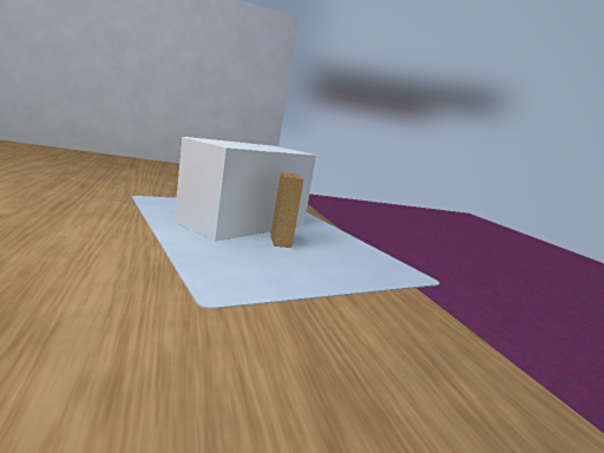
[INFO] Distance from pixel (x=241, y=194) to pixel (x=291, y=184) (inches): 3 inches
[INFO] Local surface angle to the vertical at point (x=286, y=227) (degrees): 0°
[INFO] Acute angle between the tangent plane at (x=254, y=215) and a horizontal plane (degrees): 90°
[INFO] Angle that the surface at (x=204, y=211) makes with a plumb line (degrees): 0°
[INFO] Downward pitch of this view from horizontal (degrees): 14°
